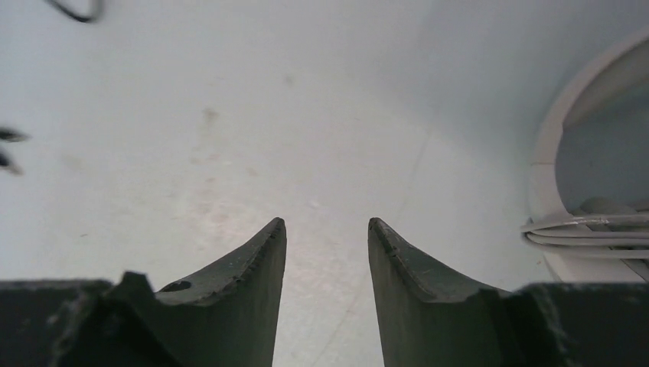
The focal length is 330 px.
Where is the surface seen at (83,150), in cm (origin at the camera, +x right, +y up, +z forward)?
(-21.7, 3.0, 29.0)

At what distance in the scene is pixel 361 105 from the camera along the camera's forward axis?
0.789 feet

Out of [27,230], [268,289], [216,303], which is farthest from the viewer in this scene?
[27,230]

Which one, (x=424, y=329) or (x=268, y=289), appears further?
(x=268, y=289)

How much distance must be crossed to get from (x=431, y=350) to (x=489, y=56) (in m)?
0.216

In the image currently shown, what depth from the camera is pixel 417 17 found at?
0.733ft

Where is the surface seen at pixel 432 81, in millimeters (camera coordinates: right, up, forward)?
(73, 72, 229)

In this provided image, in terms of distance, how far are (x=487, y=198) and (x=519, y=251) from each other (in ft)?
0.152

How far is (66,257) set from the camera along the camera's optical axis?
315 mm

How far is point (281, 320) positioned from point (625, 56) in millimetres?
293

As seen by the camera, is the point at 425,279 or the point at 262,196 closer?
the point at 425,279

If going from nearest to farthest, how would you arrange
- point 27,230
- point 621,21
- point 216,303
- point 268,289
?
point 216,303, point 268,289, point 621,21, point 27,230

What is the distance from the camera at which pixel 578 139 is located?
21.8 centimetres

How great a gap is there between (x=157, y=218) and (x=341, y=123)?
18.2 cm

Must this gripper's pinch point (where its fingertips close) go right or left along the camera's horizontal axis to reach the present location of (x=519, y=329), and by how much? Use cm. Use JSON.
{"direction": "right", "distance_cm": 2.3}

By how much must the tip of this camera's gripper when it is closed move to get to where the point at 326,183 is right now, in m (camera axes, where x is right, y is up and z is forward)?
(0.000, 0.019, 0.106)

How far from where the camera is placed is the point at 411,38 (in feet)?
0.743

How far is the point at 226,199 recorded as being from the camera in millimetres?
273

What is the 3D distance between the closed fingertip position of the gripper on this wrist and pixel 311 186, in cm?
11.1

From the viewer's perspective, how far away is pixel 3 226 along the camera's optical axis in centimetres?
32.1

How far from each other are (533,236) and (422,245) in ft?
0.256

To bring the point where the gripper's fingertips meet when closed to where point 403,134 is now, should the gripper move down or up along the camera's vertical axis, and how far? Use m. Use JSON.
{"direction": "up", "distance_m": 0.054}

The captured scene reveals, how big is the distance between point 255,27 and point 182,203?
0.156m

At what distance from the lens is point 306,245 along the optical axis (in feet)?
0.878

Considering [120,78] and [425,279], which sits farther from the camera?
[120,78]

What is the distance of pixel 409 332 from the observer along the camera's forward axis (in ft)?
0.242

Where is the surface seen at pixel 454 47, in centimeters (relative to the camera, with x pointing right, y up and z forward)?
(8.7, 9.3, 22.2)
